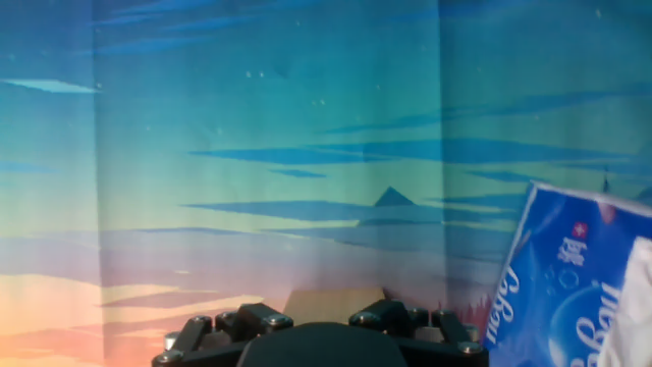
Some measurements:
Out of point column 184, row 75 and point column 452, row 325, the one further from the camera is point column 184, row 75.
